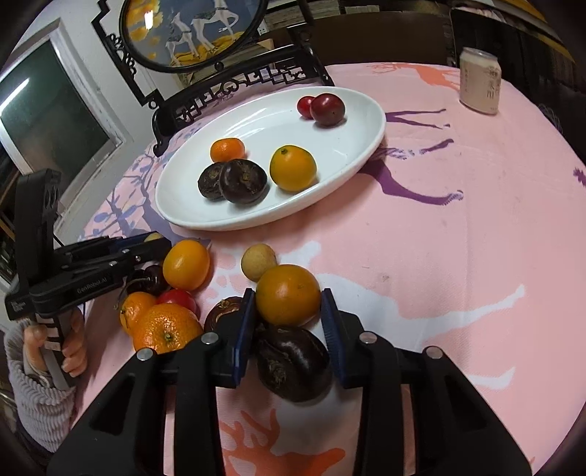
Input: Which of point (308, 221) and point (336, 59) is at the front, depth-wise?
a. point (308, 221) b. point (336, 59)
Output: a.
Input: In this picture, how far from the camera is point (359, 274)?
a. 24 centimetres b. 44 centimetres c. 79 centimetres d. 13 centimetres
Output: d.
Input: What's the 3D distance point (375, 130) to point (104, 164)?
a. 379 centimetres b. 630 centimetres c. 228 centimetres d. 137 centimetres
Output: d.
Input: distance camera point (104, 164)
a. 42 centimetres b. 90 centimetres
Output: b.
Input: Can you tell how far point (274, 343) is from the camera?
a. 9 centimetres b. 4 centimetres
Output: a.
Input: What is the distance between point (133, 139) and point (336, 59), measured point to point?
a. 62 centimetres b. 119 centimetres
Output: b.
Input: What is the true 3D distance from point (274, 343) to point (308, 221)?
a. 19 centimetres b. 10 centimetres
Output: b.
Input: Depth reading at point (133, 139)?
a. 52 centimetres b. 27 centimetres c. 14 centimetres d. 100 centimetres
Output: d.
